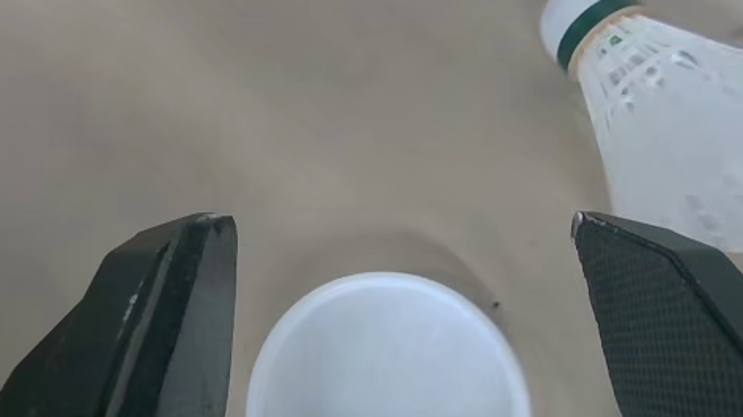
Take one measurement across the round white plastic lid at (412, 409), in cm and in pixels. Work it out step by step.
Physical size ≈ 7.1 cm
Endpoints: (247, 409), (529, 409)
Size in the image = 529 - 247 = 282 px
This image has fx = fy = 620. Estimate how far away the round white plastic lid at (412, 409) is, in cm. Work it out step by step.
Distance from the camera = focal length · physical size / size in the image = 620 · 7.1 / 282 = 15.6 cm
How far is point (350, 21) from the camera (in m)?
0.20
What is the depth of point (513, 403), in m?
0.15
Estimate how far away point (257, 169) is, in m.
0.19
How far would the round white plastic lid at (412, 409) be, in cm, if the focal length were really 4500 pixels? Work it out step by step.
Distance from the camera = focal length · physical size / size in the image = 4500 · 7.1 / 282 = 113.3 cm
